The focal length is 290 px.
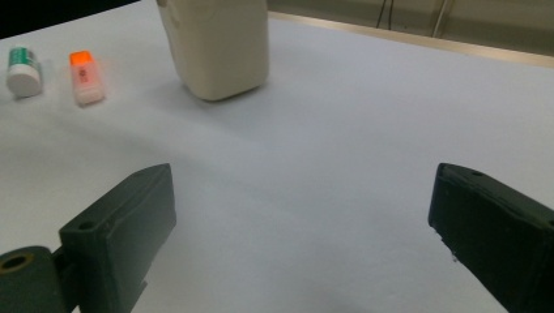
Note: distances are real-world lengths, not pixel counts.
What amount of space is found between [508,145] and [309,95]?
16.6 cm

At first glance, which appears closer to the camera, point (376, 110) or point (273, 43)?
point (376, 110)

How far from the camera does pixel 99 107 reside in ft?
0.897

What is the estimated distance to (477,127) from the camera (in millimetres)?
233

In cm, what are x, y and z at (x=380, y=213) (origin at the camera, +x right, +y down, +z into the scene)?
(6.4, 3.5, 17.3)

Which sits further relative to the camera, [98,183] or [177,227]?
[98,183]

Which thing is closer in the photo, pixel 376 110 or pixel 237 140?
pixel 237 140

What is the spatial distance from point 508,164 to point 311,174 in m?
0.140

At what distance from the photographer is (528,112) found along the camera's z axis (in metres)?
0.245

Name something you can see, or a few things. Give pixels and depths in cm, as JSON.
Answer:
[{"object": "eraser", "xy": [88, 77], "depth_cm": 29.0}, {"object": "cup", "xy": [217, 44], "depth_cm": 23.4}]

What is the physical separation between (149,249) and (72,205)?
0.489 feet

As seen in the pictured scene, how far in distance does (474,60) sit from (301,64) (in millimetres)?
203

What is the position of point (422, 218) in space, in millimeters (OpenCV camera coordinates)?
(87, 37, 169)

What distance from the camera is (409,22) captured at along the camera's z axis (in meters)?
1.321

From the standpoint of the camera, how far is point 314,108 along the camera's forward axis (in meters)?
0.260

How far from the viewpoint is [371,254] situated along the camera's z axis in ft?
0.500

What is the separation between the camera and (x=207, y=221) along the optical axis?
0.172 m

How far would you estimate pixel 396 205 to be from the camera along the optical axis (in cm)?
17.7
